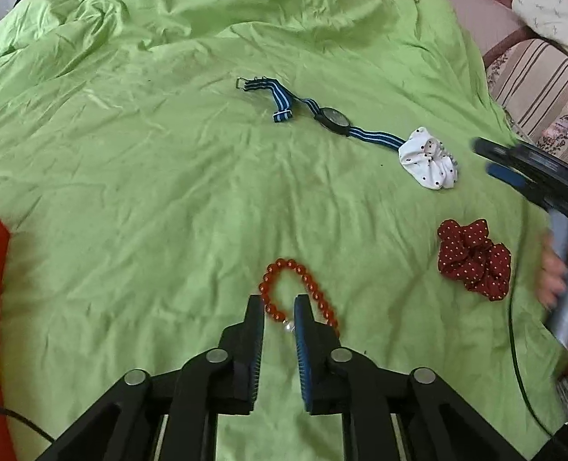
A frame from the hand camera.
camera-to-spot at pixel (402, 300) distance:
19.9cm
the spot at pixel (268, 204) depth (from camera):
21.7cm
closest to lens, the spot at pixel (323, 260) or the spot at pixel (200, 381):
the spot at pixel (200, 381)
